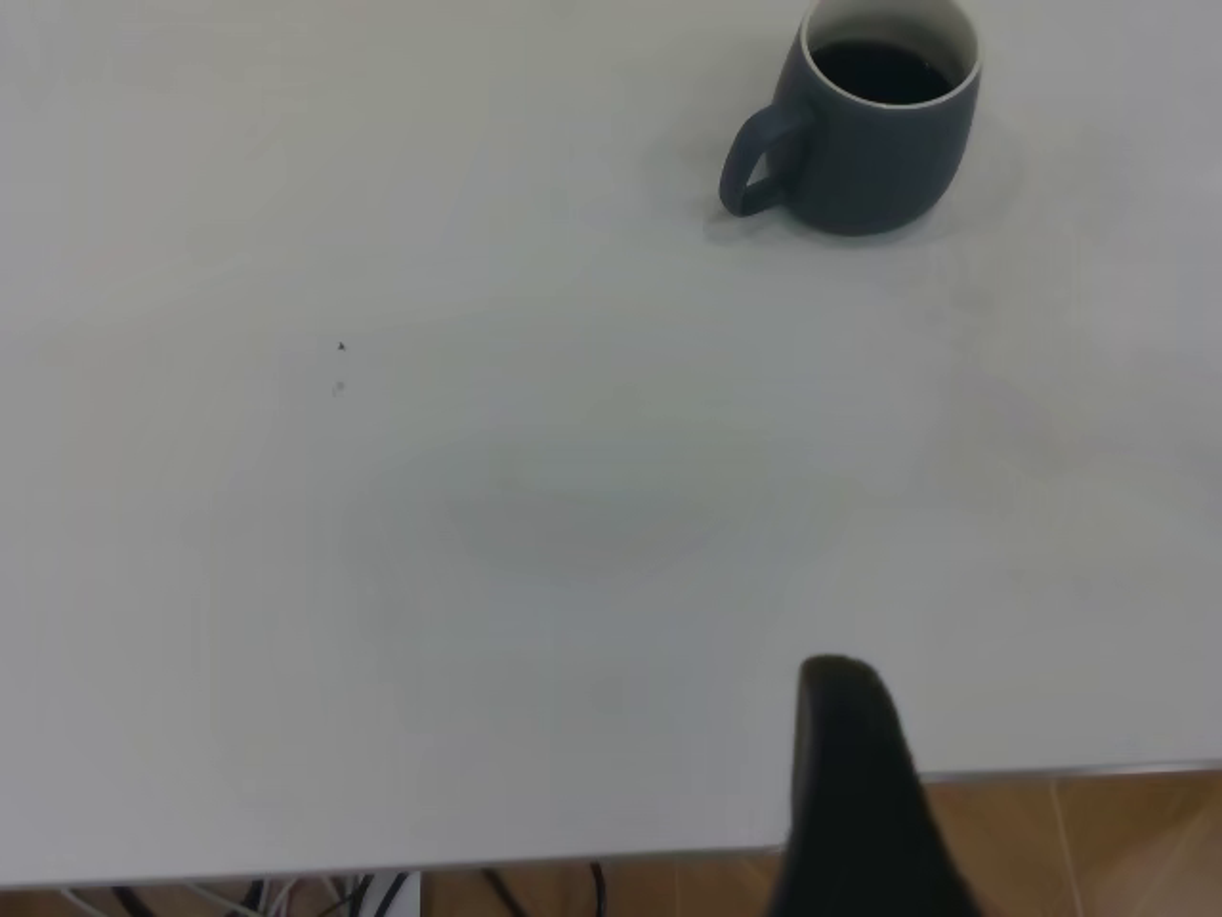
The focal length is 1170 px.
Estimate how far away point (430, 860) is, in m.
0.450
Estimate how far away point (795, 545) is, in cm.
50.3
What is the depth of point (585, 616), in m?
0.490
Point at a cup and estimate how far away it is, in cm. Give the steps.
Position in the image: (869, 115)
Edges: (774, 94), (969, 132)
Span in pixels = sqrt((969 - 774)^2 + (132 - 94)^2) = 199 px
Real span ≈ 8.8 cm
Distance = focal length * real span / span in pixels = 1170 * 8.8 / 199 = 51.7 cm
